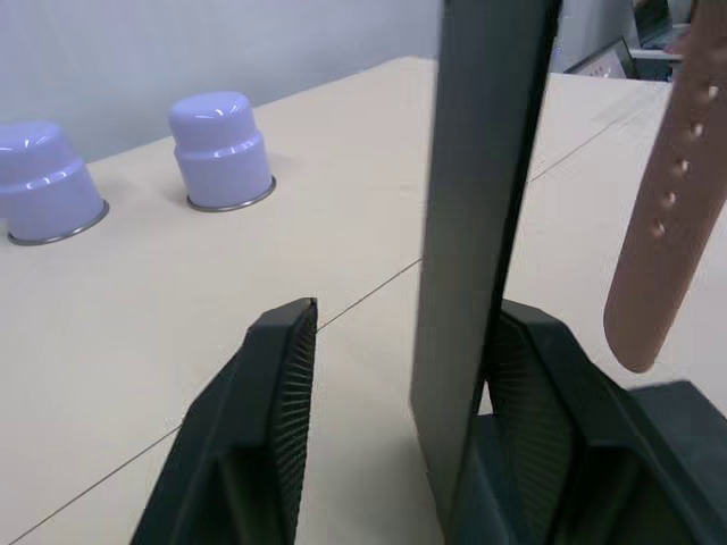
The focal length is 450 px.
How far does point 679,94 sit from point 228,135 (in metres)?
0.314

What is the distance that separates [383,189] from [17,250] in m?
0.288

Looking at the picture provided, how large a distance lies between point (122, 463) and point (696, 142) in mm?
216

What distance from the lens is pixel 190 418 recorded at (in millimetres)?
65

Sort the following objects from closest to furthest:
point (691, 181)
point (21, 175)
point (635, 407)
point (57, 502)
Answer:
1. point (635, 407)
2. point (691, 181)
3. point (57, 502)
4. point (21, 175)

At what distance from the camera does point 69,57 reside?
1.812 ft

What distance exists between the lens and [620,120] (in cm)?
43.7

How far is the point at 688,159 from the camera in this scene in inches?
3.59

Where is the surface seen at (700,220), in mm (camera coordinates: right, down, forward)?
(73, -11, 95)

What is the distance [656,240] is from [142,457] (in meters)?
0.196

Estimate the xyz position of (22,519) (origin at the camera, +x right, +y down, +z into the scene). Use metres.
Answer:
(-0.127, 0.092, 0.165)

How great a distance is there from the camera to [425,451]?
0.475ft

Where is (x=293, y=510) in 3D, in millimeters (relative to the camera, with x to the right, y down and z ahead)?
(-11, 36, 68)

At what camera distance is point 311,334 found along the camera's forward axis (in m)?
0.088

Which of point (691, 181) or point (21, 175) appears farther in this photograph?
point (21, 175)

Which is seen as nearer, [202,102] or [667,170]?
[667,170]

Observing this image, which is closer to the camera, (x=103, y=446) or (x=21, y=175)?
(x=103, y=446)

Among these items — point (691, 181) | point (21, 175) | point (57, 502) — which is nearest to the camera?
point (691, 181)

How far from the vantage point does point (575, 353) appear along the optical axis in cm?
6.7

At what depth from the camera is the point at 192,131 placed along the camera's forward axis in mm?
336

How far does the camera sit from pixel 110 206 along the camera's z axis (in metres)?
0.390

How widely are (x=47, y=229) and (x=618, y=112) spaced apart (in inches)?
21.25
